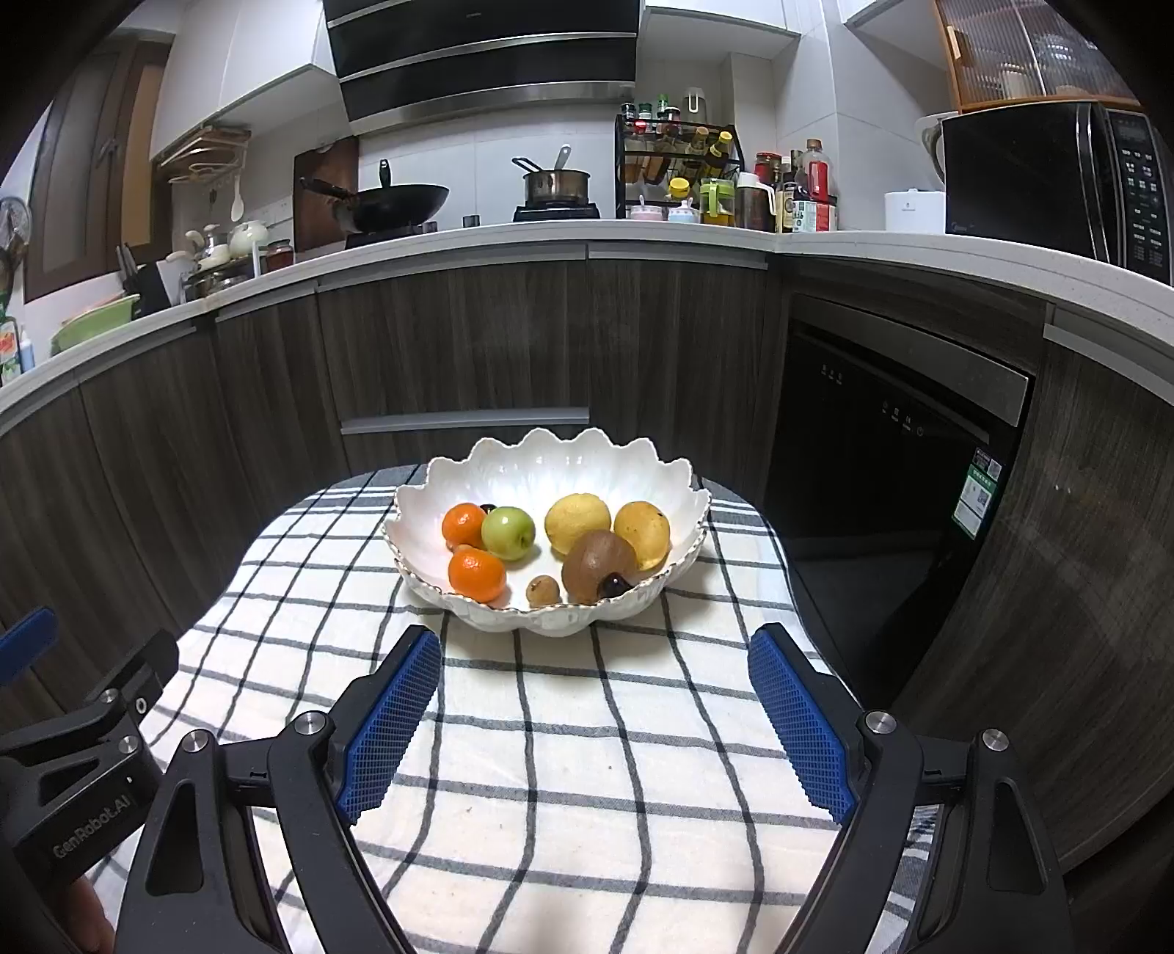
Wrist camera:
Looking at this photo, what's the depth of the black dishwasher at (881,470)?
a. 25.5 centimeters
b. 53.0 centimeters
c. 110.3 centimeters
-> b
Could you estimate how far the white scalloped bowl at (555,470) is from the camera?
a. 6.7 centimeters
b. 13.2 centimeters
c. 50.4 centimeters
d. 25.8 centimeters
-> c
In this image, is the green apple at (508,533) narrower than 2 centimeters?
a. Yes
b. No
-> b
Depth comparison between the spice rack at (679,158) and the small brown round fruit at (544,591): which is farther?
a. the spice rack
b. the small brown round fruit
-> a
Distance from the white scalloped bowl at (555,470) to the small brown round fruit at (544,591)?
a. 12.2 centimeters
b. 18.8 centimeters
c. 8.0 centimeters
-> b
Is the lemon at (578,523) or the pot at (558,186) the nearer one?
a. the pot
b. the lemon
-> b
